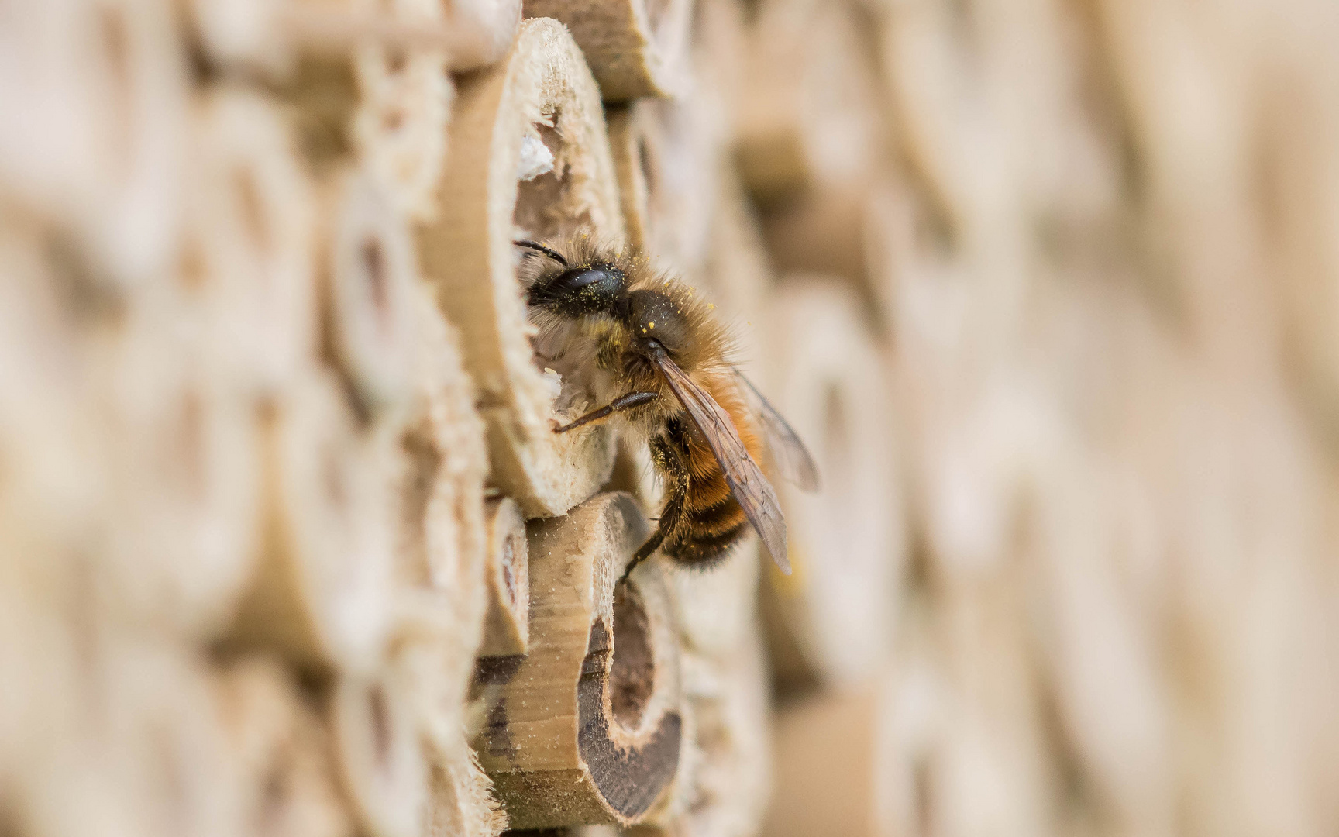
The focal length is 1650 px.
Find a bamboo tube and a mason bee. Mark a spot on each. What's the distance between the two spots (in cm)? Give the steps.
Bamboo tube: pixel (487, 253), depth ≈ 4.6 cm
Mason bee: pixel (667, 394), depth ≈ 5.8 cm
Difference across the image ≈ 0.6 cm
Depth difference = 5.8 − 4.6 = 1.2 cm
Straight-line distance = √(difference across the image² + depth difference²) = √(0.6² + 1.2²) = 1.3 cm
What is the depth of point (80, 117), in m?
0.040
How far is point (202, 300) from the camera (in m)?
0.044
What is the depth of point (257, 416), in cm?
4.5
